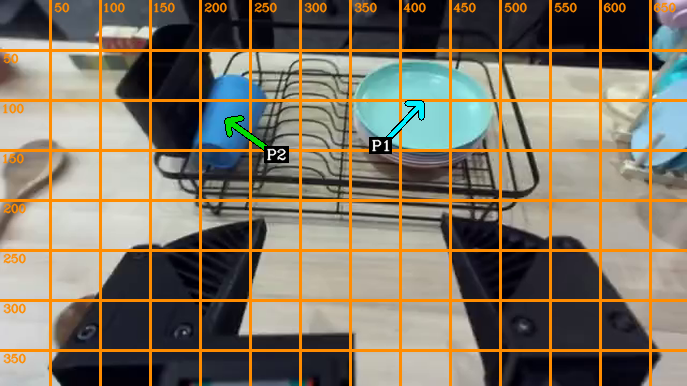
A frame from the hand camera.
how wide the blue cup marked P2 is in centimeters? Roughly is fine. 6 centimeters
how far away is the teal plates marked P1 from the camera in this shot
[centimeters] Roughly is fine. 53 centimeters
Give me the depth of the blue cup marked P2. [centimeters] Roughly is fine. 47 centimeters
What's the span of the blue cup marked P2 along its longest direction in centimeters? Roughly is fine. 12 centimeters
